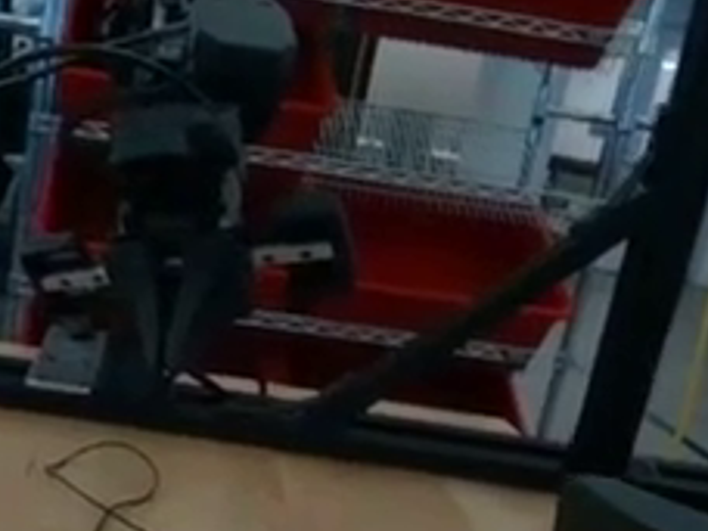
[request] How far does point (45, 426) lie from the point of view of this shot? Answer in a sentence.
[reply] The distance from the camera to point (45, 426) is 69.8 centimetres.
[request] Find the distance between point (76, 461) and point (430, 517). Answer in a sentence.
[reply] The segment joining point (76, 461) and point (430, 517) has a length of 24.1 centimetres.
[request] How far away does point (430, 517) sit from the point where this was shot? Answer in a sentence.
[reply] Measured from the camera, point (430, 517) is 69.0 centimetres away.
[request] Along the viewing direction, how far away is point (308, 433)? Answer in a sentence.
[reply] The range from the camera to point (308, 433) is 76.6 centimetres.
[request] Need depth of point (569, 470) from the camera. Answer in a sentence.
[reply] The distance between the lens and point (569, 470) is 75.5 centimetres.
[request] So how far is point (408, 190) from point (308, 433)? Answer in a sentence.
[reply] The 3D distance between point (408, 190) and point (308, 433) comes to 132.6 centimetres.
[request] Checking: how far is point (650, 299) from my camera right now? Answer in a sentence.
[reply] The range from the camera to point (650, 299) is 72.4 centimetres.
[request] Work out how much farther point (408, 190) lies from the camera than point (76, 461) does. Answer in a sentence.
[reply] Measured from the camera, point (408, 190) sits behind point (76, 461) by 140.7 centimetres.
